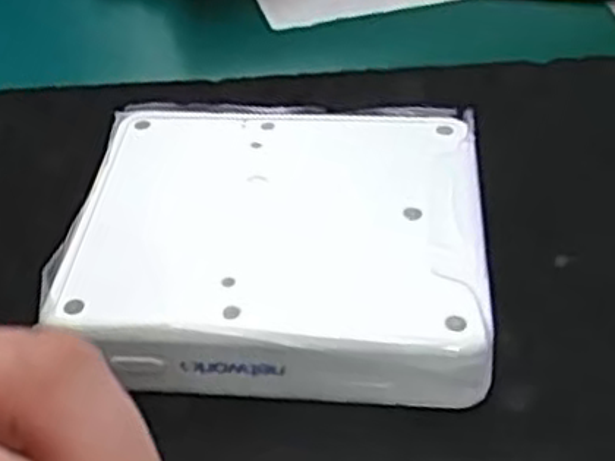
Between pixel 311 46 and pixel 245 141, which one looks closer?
pixel 245 141

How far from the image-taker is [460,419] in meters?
0.20

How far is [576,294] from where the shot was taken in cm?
22.4

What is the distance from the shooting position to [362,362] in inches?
7.55

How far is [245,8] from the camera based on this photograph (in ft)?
1.18

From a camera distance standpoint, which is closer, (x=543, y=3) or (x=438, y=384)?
(x=438, y=384)

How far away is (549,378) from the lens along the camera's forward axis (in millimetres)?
204

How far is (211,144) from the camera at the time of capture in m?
0.24

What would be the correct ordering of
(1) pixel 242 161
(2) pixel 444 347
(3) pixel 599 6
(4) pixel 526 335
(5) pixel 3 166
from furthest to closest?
(3) pixel 599 6, (5) pixel 3 166, (1) pixel 242 161, (4) pixel 526 335, (2) pixel 444 347

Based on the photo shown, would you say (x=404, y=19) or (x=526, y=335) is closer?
(x=526, y=335)

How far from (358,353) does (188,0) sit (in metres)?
0.22

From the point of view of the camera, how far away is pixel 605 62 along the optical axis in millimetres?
304

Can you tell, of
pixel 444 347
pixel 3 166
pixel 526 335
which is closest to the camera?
pixel 444 347

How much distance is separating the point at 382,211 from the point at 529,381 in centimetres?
5.0

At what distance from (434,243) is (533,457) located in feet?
0.16

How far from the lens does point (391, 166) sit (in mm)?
231

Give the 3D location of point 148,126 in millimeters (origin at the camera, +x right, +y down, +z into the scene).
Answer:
(-43, -28, 251)

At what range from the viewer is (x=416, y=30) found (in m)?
0.35

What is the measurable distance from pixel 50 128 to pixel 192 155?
6.1cm

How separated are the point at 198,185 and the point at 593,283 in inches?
3.89

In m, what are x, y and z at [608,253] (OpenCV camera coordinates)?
(0.073, 0.005, 0.233)

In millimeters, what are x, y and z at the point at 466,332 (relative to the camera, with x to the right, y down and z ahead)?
(32, 20, 192)
